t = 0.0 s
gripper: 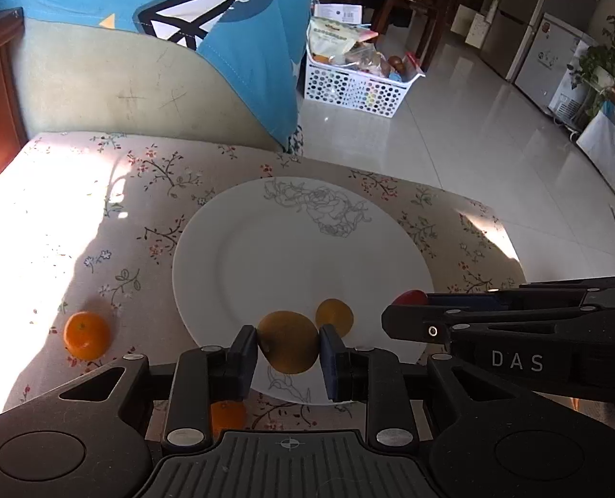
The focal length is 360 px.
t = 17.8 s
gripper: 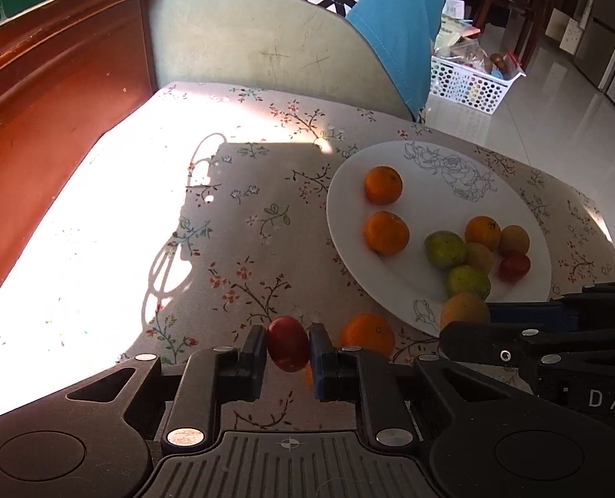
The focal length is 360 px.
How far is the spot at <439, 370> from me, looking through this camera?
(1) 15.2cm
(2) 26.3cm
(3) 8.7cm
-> 3
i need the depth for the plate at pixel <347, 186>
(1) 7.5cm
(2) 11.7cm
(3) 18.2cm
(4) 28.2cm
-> 4
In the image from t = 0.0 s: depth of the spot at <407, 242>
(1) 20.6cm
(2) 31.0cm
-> 2
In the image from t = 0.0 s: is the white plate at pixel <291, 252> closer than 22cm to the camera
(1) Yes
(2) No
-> 2
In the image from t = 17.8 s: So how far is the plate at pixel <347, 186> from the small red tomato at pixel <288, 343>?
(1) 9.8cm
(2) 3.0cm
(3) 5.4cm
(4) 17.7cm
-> 4
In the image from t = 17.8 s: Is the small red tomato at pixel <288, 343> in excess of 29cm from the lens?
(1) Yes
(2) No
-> 2
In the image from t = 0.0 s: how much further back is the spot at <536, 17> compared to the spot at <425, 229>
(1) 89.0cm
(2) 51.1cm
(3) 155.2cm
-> 3
